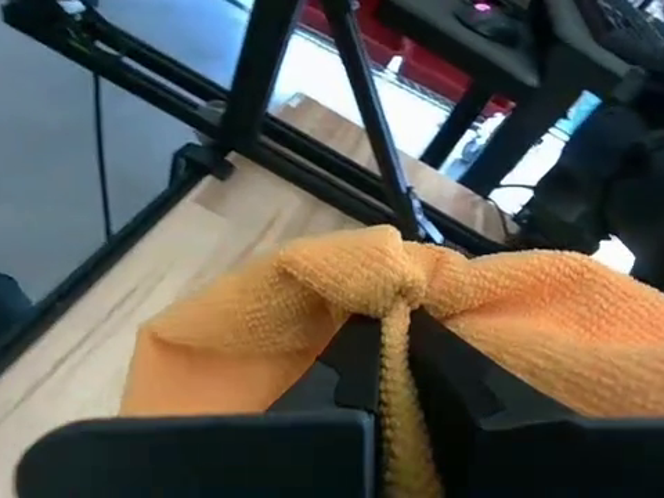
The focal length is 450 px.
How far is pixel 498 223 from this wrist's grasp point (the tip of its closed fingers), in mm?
500

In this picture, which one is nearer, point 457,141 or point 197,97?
point 197,97

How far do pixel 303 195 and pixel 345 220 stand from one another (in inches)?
2.08

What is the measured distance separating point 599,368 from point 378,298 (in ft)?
0.146

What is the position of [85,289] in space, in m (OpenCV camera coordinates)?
(-0.181, 0.030, 0.337)

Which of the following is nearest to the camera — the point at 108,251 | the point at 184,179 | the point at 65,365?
the point at 65,365

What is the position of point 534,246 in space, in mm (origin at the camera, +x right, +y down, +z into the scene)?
(229, -2, 490)

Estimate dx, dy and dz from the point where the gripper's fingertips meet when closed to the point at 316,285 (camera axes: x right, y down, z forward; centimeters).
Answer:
(-2.0, -1.0, -0.9)

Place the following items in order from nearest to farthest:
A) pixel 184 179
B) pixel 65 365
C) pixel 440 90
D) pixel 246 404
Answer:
pixel 246 404 → pixel 65 365 → pixel 184 179 → pixel 440 90

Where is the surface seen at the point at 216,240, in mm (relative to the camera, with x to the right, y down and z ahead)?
(-104, -8, 412)

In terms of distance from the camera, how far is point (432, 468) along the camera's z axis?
72mm

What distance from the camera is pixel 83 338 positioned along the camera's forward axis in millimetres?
319

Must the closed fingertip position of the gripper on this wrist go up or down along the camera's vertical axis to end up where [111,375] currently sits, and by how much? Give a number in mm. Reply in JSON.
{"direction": "down", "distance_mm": 68}

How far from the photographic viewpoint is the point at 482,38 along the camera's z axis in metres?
0.687

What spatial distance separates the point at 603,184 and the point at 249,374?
0.190m

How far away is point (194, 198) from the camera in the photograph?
1.415ft

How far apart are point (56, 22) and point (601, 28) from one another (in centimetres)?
70.5

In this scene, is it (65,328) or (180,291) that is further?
(180,291)

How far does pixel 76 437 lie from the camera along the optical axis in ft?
0.114

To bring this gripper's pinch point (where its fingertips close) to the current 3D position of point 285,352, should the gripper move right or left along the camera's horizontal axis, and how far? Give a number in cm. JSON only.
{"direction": "left", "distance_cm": 2.8}

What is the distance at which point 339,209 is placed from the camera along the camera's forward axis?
497 mm

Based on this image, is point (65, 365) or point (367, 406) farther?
point (65, 365)

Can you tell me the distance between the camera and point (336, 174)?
20.11 inches

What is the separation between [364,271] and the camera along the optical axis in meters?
0.094

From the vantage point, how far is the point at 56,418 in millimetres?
284

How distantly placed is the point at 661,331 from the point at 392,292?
6.1cm

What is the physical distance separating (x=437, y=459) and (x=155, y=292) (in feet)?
1.077
